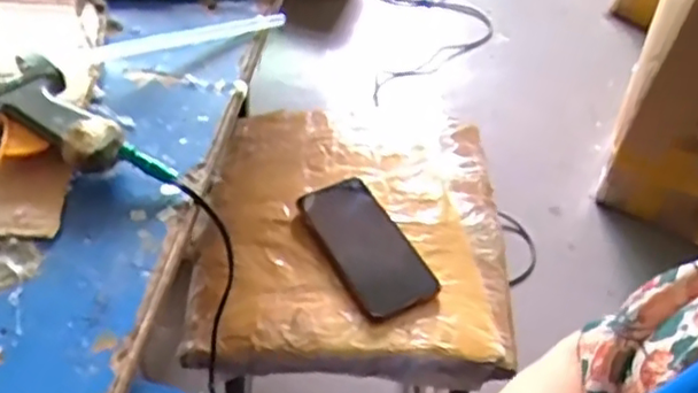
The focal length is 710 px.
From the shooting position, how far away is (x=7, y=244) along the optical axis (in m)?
0.421

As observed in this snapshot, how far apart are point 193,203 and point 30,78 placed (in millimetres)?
143

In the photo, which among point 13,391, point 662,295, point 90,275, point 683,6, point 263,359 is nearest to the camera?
point 662,295

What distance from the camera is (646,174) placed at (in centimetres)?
126.4

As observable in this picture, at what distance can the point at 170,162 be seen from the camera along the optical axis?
488mm

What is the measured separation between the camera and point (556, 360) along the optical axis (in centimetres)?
36.2

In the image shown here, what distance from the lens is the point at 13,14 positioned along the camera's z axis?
561mm

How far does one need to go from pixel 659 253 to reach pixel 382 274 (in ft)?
2.821

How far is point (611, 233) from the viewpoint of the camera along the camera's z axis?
136.0cm

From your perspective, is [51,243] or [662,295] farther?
[51,243]

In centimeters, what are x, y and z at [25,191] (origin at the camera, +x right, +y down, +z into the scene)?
(-20.5, -0.3, 44.9)

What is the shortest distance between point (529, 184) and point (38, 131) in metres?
1.230

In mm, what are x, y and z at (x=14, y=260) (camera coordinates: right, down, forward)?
(-196, 37, 414)

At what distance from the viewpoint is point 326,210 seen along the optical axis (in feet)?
2.450

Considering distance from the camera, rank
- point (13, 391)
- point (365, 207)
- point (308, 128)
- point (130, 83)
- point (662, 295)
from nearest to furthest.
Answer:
point (662, 295)
point (13, 391)
point (130, 83)
point (365, 207)
point (308, 128)

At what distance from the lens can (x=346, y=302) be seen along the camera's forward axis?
2.208 feet

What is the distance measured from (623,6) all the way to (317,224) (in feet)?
3.704

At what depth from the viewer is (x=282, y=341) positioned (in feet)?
2.128

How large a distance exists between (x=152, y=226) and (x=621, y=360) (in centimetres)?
28.2

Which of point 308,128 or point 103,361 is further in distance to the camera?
point 308,128

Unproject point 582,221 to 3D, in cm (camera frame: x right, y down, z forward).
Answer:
(44.8, 4.7, 135.6)

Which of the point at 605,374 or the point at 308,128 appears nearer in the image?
the point at 605,374

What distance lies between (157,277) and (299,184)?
0.368 metres
